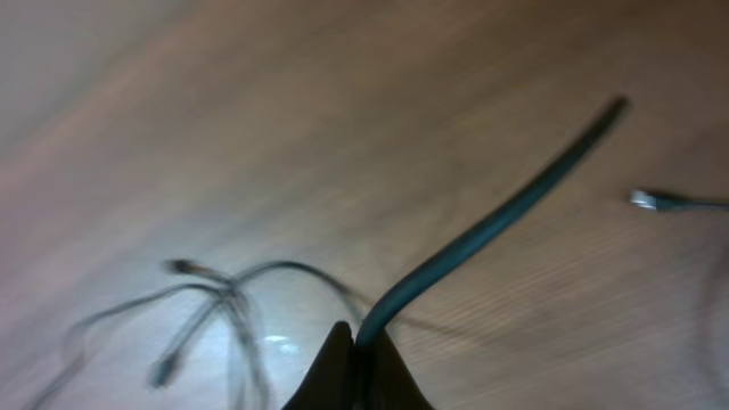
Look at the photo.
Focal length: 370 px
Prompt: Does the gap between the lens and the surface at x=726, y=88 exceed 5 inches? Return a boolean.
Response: true

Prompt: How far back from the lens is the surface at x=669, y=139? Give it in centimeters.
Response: Roughly 22.5 centimeters.

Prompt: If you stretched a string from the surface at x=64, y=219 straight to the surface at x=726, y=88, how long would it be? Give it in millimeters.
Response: About 547 millimeters, straight-line.

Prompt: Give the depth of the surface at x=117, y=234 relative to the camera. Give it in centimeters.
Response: Close to 34.6 centimeters.

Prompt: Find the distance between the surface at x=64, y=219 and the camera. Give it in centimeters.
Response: It's about 37.0 centimeters away.

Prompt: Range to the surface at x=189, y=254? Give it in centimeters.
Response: Approximately 31.8 centimeters.

